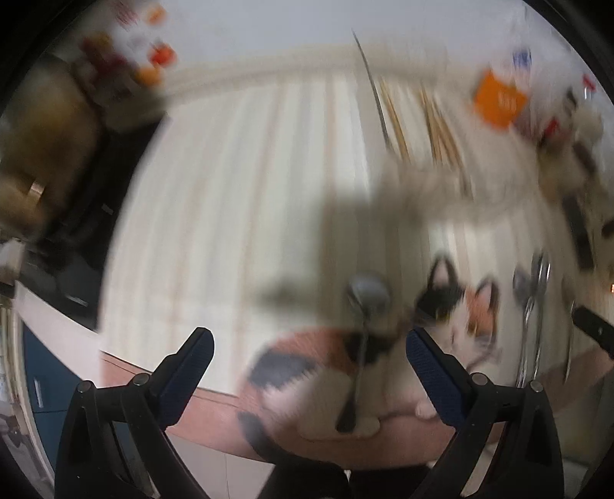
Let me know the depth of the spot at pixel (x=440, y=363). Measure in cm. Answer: That's 7.2 centimeters.
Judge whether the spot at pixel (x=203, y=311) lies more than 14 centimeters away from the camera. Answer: Yes.
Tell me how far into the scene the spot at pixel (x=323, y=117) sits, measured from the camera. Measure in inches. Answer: Looks like 11.0 inches.
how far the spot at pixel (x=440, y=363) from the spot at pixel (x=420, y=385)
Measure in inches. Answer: 5.7 inches
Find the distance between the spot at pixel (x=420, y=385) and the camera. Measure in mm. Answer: About 180 millimeters from the camera.
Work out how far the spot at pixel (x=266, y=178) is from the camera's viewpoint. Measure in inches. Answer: Depth: 10.0 inches.
